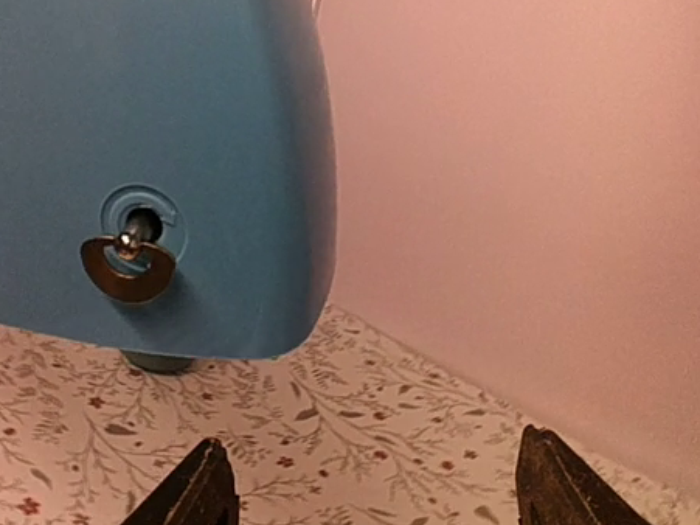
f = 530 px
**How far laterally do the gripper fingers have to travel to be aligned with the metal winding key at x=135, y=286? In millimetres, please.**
left: 52

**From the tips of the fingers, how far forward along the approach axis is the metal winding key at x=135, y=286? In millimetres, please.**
24

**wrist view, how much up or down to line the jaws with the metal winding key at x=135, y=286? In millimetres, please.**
up: 24

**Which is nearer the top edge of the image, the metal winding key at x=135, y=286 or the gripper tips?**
the metal winding key at x=135, y=286

